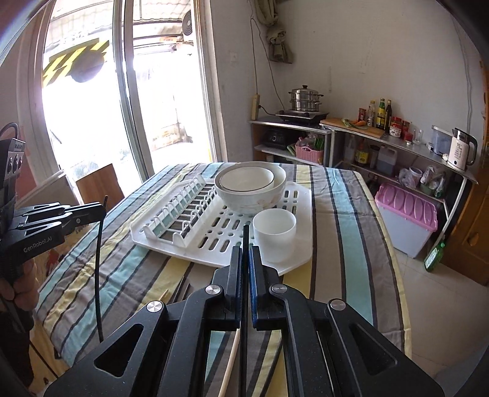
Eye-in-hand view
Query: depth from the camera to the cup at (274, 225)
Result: 30.5 cm
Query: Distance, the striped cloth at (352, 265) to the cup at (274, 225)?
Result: 15.8 cm
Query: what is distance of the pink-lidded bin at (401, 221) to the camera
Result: 90.7 cm
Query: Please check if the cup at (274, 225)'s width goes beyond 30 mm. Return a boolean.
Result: true
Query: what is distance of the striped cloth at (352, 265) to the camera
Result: 27.4 cm
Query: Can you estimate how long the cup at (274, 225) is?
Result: 9.0 cm
